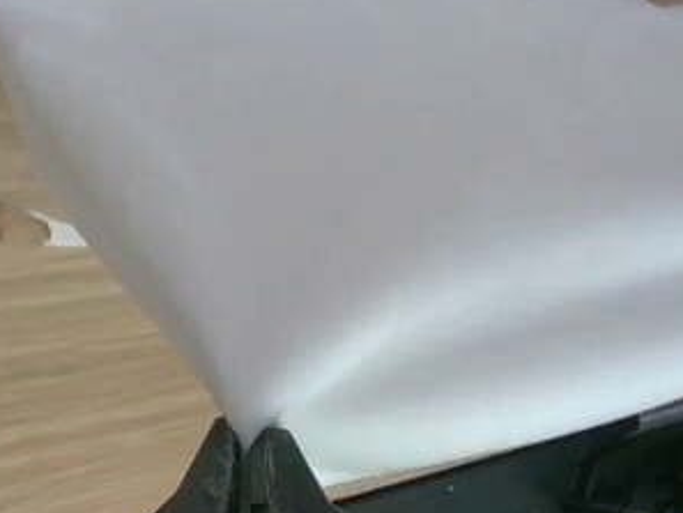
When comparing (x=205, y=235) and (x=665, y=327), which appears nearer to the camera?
(x=205, y=235)

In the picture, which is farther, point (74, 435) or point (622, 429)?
point (622, 429)

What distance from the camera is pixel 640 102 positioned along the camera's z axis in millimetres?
266

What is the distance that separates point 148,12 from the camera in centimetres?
24.0

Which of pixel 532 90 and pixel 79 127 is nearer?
pixel 79 127

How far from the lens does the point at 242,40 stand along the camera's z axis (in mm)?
242

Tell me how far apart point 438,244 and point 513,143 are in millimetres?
55

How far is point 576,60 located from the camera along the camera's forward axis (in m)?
0.28

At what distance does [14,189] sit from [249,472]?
7.14 inches

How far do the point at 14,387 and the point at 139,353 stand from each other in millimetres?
45

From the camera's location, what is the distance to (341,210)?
0.20 meters

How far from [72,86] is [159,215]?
49 mm

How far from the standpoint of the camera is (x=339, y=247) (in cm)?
18.4

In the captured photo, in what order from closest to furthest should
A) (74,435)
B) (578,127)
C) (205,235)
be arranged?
(205,235), (578,127), (74,435)

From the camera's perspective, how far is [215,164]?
200 mm

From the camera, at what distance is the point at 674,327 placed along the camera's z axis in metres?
0.21

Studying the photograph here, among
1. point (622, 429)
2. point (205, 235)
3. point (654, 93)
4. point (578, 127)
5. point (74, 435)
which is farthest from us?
point (622, 429)

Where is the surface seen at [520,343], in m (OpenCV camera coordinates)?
(0.036, 0.018, 0.184)

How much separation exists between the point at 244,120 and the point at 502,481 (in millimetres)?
308

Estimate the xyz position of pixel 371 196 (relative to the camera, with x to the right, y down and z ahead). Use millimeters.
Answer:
(6, -13, 201)

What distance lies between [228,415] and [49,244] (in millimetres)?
159

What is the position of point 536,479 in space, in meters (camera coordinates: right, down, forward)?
(0.103, 0.119, 0.481)

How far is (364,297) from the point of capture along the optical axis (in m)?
0.17
